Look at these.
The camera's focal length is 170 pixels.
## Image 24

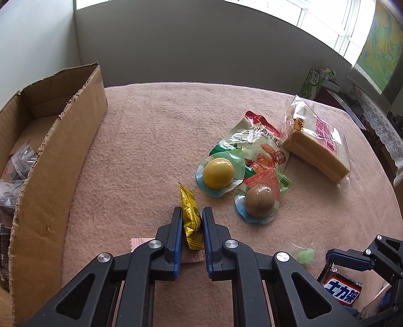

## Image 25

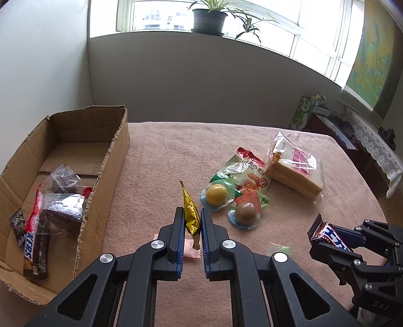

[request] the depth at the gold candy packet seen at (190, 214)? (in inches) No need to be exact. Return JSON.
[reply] {"value_in": 4}
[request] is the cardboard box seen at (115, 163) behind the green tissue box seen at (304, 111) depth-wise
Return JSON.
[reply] {"value": false}
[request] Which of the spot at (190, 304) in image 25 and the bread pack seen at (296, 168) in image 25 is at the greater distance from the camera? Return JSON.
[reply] {"value": "bread pack seen at (296, 168) in image 25"}
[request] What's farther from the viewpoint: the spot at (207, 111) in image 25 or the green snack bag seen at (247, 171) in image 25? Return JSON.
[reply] {"value": "spot at (207, 111) in image 25"}
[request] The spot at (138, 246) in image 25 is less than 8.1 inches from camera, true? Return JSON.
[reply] {"value": true}
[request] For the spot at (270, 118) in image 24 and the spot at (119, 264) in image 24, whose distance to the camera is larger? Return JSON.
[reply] {"value": "spot at (270, 118) in image 24"}
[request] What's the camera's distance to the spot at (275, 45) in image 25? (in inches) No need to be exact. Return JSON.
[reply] {"value_in": 48}
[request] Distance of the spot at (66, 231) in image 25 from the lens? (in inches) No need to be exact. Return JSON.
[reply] {"value_in": 5}
